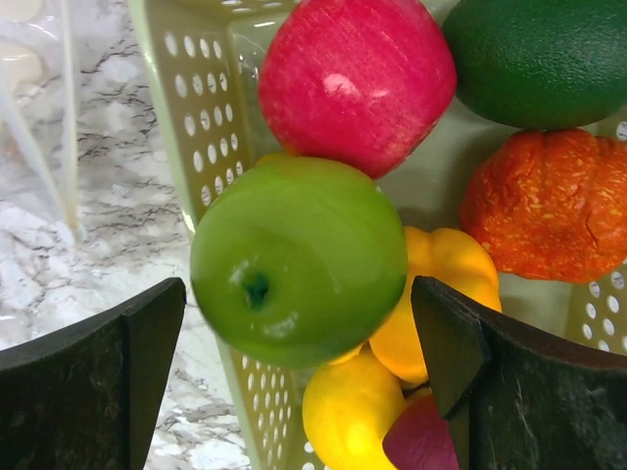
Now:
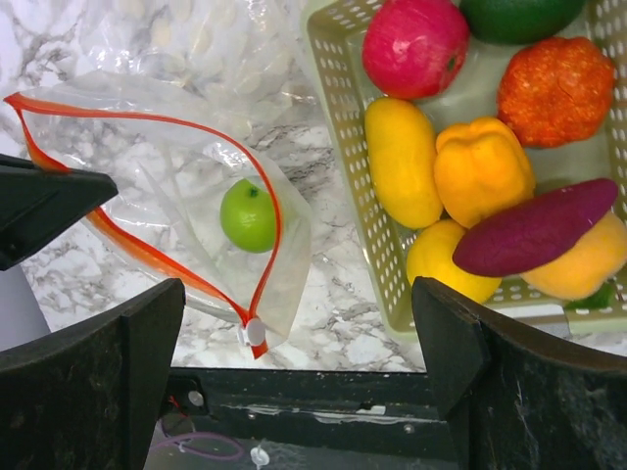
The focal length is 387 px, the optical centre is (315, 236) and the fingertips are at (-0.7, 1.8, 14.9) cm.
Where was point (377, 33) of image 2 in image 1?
[299, 56]
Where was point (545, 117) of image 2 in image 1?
[543, 251]
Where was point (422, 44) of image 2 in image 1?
[387, 109]
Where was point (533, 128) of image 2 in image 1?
[519, 259]
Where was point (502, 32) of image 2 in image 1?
[518, 109]
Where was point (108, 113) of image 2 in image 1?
out of view
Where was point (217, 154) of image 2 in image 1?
out of view
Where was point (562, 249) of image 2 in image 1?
out of view
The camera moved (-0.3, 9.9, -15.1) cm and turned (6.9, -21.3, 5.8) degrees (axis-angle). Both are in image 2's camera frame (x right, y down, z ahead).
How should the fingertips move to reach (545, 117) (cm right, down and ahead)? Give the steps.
Same point in image 1: (543, 251)
Lens distortion: small
With the camera's turn undone = (543, 251) rotated by (-6.9, 21.3, -5.8) degrees = (815, 272)
Disparity in x = 815 − 545 = 270 px
Pixels from centre = 815 − 315 = 500 px
Depth = (focal length × move right − pixels from centre × move ahead) / disparity = (387 × (-0.3) − 500 × (-15.1)) / 270 = (-116.1 − (-7550)) / 270 = 7433.9 / 270 = 27.5 cm
Right of the camera ≈ 16.6 cm
Down from the camera ≈ -8.6 cm
Offset = (right, down, depth) − fingertips = (16.6, -8.6, 27.5) − (-0.7, 1.8, 14.9) = (17.3, -10.4, 12.6) cm
Between the fingers? no
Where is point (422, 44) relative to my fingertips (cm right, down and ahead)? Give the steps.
Same point in image 1: (387, 109)
Lens distortion: small
With the camera's turn undone = (387, 109) rotated by (-6.9, 21.3, -5.8) degrees = (536, 130)
Disparity in x = 536 − 422 = 114 px
Pixels from centre = 536 − 315 = 221 px
Depth = (focal length × move right − pixels from centre × move ahead) / disparity = (387 × (-0.3) − 221 × (-15.1)) / 114 = (-116.1 − (-3337.1)) / 114 = 3221 / 114 = 28.3 cm
Right of the camera ≈ 7.9 cm
Down from the camera ≈ -14.3 cm
Offset = (right, down, depth) − fingertips = (7.9, -14.3, 28.3) − (-0.7, 1.8, 14.9) = (8.6, -16.1, 13.4) cm
Between the fingers? no
